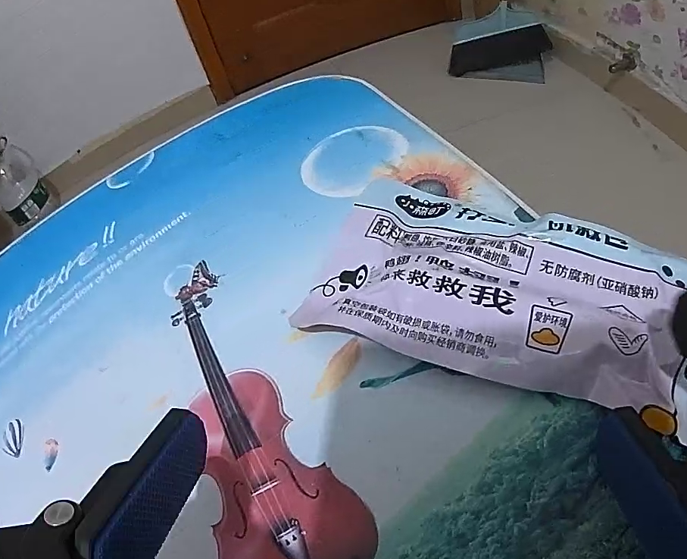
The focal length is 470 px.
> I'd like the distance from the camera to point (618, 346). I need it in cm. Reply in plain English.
The distance between the lens and point (618, 346) is 11.0 cm.
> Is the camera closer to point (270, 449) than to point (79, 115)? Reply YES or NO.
YES
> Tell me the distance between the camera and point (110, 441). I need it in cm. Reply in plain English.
The camera sees point (110, 441) at a depth of 14.4 cm.
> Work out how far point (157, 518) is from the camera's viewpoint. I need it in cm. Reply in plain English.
The camera is separated from point (157, 518) by 8.4 cm.
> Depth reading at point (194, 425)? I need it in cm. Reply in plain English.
Point (194, 425) lies at roughly 10.8 cm from the camera.
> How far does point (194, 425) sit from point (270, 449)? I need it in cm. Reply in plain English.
Point (270, 449) and point (194, 425) are 3.0 cm apart.
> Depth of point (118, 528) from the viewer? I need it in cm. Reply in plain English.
Judging by eye, point (118, 528) is 7.0 cm from the camera.
